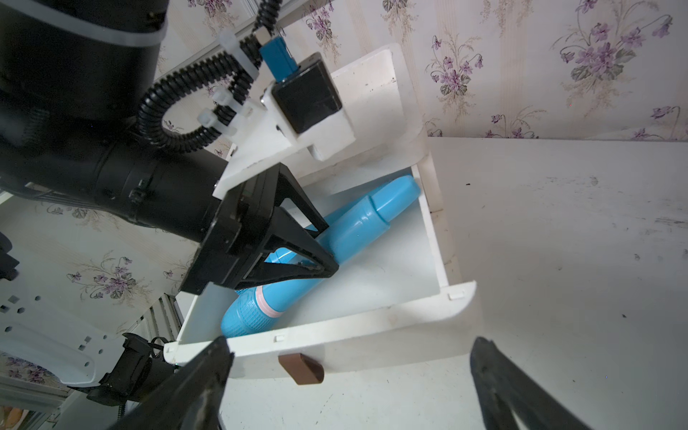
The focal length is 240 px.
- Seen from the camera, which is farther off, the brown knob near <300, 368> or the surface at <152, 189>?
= brown knob near <300, 368>
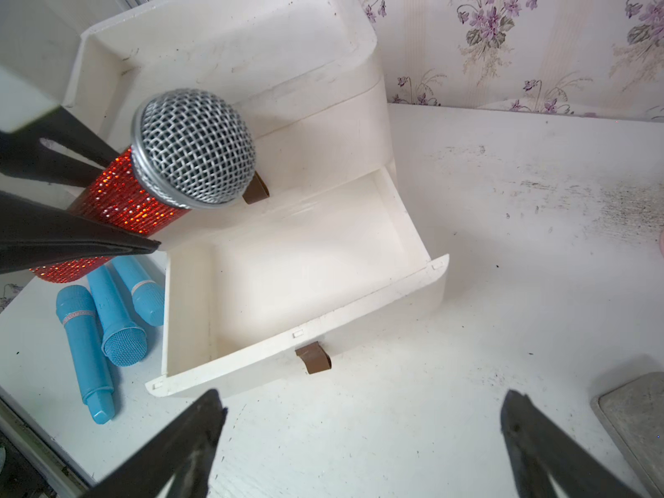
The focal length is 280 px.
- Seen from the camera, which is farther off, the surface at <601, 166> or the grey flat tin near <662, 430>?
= surface at <601, 166>
